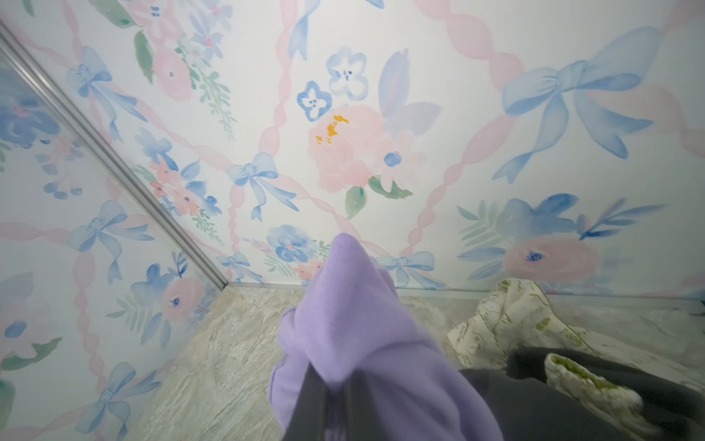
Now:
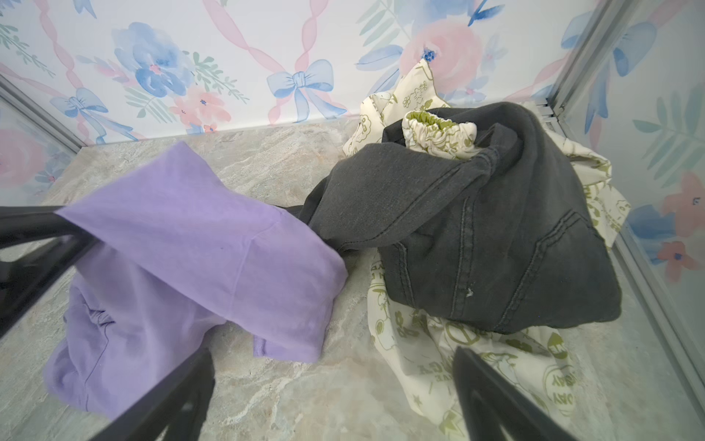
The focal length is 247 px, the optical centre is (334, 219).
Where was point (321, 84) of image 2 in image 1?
[422, 266]
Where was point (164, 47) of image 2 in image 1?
[300, 237]
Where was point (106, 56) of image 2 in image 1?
[260, 238]
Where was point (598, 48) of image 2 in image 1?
out of view
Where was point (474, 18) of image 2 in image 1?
[585, 235]
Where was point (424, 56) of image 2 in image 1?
[530, 257]
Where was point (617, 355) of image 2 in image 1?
out of view
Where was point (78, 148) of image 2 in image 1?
[223, 285]
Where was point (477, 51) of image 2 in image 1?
[594, 257]
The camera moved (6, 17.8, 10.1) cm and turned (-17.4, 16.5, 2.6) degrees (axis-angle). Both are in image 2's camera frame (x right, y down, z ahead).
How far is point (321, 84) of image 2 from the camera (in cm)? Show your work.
In image 1: (422, 266)
Lens distortion: small, but non-square pixels can throw off triangulation
Depth by eye ≈ 51.9 cm
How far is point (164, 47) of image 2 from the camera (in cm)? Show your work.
In image 1: (300, 237)
Lens distortion: small, but non-square pixels can throw off triangulation
Depth by eye ≈ 48.4 cm
